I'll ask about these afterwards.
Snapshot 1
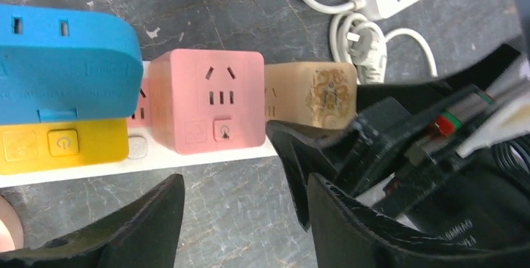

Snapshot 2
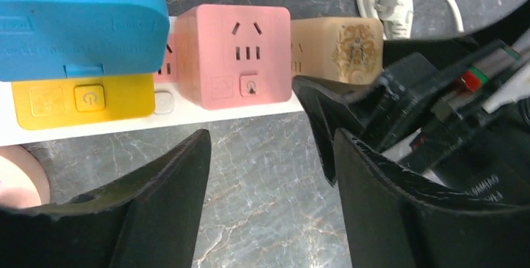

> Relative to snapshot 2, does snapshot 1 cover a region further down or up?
up
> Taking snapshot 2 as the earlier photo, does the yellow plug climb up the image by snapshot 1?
no
